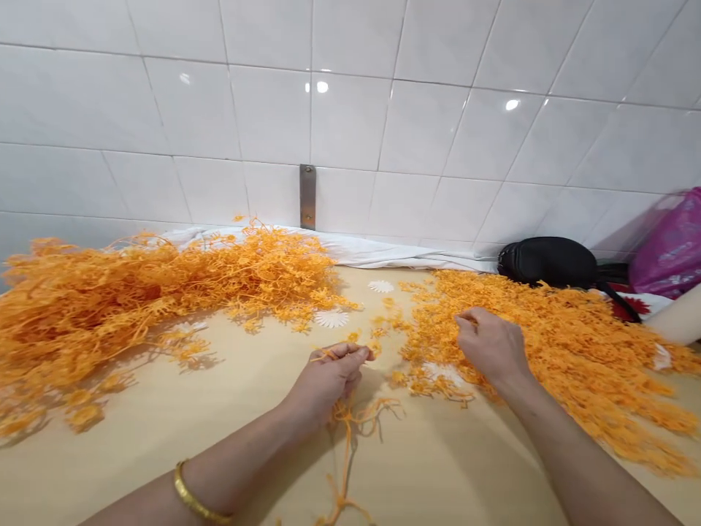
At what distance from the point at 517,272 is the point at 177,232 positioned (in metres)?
0.83

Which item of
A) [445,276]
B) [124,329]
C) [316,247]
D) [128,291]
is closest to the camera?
[124,329]

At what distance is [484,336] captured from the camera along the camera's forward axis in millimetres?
245

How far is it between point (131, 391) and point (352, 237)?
1.648ft

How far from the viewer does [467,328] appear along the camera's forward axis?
0.28 metres

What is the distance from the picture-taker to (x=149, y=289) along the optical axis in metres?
0.37

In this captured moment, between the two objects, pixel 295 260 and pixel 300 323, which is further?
pixel 295 260

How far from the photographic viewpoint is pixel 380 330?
1.246ft

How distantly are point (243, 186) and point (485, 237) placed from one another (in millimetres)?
644

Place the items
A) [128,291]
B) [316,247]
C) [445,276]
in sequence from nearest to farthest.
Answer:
[128,291], [316,247], [445,276]

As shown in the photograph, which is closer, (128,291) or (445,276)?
(128,291)

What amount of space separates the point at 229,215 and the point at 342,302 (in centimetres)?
42.1

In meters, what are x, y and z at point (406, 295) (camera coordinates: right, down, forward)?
(0.119, 0.093, 0.488)

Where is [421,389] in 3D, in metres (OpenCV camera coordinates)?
(0.089, 0.211, 0.286)

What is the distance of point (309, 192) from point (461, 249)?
17.66 inches

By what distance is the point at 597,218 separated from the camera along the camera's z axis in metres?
0.59

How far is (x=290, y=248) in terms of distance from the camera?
0.49m

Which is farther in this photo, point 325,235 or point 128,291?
point 325,235

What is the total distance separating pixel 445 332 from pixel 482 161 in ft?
1.60

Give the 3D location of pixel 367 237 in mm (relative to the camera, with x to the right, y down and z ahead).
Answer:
(45, -90, 602)

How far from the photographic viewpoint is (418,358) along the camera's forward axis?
329 millimetres

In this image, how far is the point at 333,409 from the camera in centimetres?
22.6

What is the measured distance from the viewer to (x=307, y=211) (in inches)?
22.64
